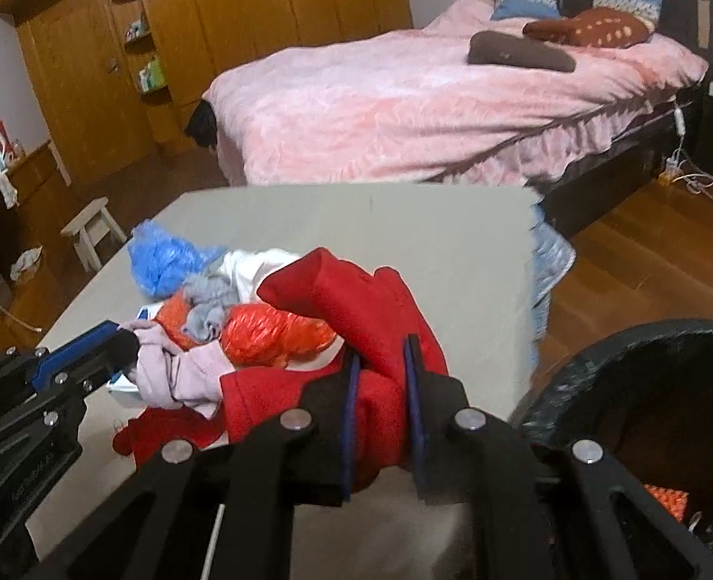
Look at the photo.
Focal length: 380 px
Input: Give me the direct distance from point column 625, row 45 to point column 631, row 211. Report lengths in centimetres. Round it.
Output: 71 centimetres or so.
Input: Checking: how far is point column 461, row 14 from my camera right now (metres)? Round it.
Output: Roughly 1.86 metres.
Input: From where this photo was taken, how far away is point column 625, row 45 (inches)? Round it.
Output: It's roughly 39 inches from the lens.
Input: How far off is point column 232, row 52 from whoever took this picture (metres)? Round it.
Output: Around 2.52 metres.
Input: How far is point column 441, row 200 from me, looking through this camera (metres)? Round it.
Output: It's 0.43 metres away.
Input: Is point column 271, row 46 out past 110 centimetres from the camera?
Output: yep
